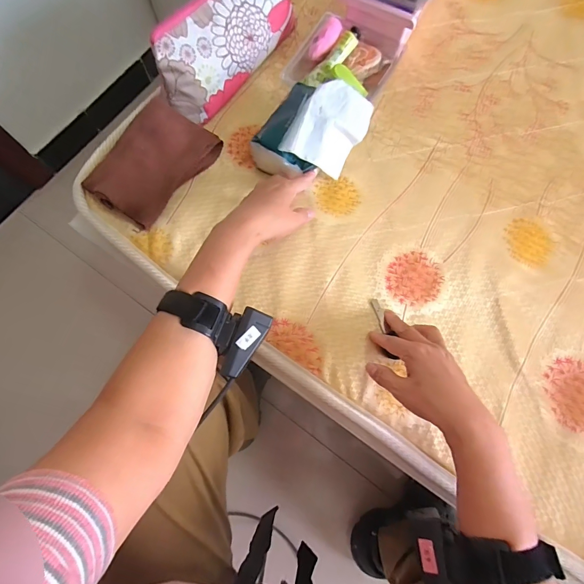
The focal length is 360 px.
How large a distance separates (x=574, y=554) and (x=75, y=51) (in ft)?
4.130

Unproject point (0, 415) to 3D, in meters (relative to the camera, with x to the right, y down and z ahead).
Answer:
(-0.896, 0.379, 1.111)

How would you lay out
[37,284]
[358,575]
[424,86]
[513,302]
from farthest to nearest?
[37,284] → [358,575] → [424,86] → [513,302]

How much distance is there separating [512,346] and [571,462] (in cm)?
13.3

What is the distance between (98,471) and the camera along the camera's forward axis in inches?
9.39

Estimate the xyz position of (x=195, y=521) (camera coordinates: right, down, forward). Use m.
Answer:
(-0.098, 0.233, 0.367)

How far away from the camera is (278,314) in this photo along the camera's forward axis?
432 mm

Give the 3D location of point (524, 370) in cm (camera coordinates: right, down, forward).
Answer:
(27.6, 9.2, 42.9)

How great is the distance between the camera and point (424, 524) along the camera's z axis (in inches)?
12.52

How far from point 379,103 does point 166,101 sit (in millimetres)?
303

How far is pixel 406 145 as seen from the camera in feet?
1.659

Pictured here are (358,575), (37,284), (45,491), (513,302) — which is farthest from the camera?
(37,284)

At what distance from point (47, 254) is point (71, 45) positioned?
0.548 metres

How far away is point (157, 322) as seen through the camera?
0.319m

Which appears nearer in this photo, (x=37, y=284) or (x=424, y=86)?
(x=424, y=86)

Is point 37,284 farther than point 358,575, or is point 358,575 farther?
point 37,284

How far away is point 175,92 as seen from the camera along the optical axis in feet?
1.541

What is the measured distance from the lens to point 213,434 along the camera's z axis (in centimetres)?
38.5

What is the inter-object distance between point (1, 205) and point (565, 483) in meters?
1.278

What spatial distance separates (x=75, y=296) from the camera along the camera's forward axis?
1160mm

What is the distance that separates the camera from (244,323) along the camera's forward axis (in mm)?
348

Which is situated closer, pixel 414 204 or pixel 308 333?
pixel 308 333

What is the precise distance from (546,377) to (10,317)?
1.301 metres
